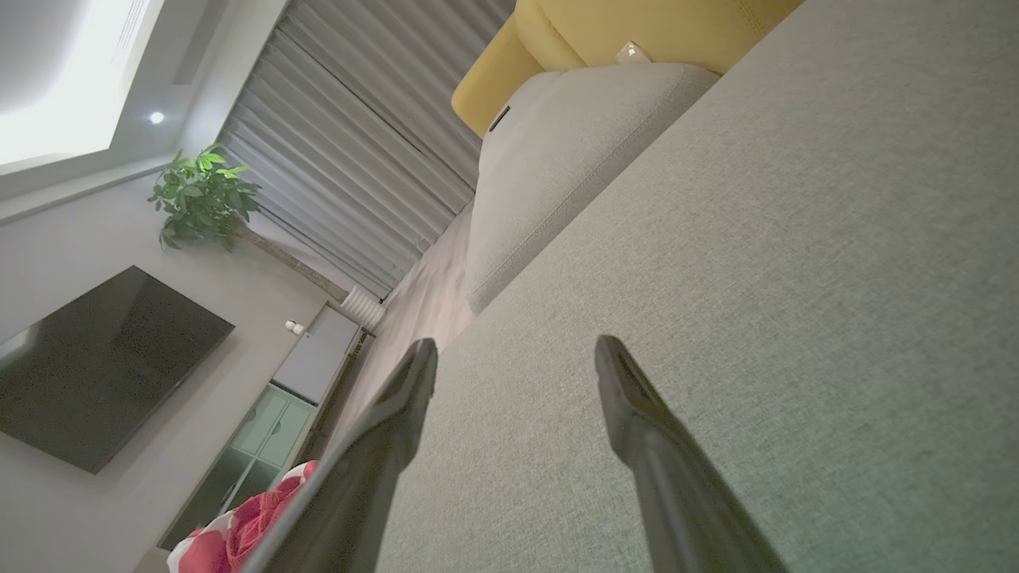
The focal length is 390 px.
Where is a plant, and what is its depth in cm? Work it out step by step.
Position in the image: (204, 195)
Edges: (171, 247), (227, 165)
Span in the image = sqrt((227 - 171)^2 + (247 - 165)^2) = 99 px
True span ≈ 78.1 cm
Depth = focal length * true span / span in the image = 390 * 78.1 / 99 = 307.7 cm
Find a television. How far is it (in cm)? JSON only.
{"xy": [96, 365], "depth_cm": 200.8}
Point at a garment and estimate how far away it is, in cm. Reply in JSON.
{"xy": [240, 529], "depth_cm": 44.0}
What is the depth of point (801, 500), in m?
0.135
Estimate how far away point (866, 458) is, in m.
0.127
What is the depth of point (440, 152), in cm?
367.5
